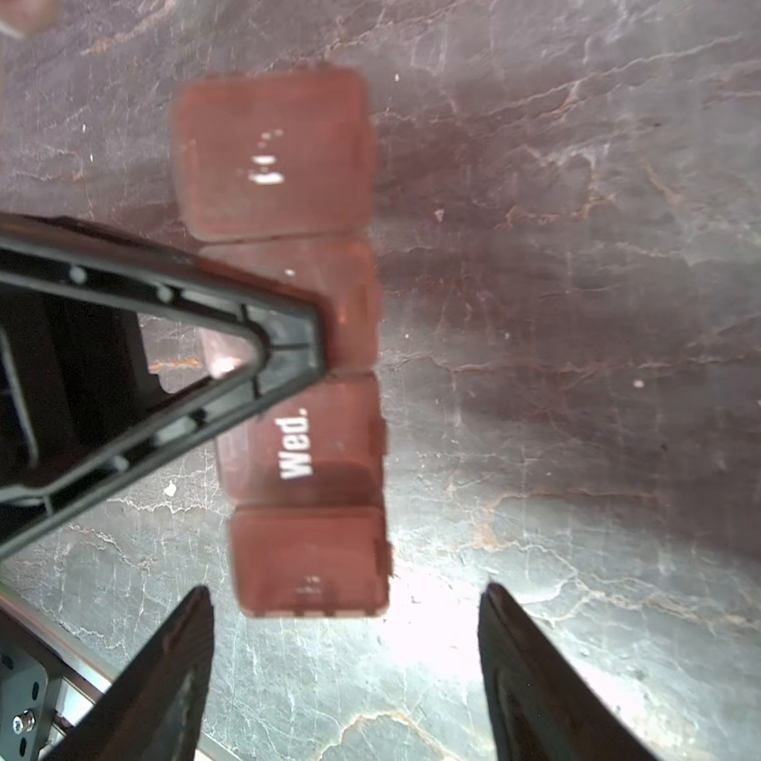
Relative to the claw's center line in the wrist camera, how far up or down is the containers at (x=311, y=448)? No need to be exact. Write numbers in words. Three centimetres up
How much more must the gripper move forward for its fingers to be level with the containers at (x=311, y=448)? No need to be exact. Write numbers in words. Two centimetres
